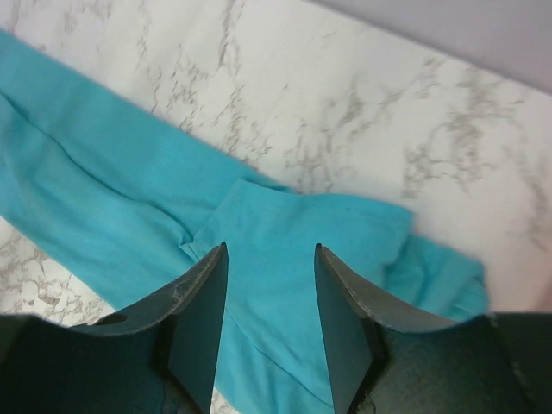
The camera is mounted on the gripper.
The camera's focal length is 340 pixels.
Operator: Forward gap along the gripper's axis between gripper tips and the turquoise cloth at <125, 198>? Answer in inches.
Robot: The turquoise cloth at <125, 198>: 6.1 in.
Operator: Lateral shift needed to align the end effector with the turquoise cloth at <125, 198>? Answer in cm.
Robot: About 15.2 cm to the left.
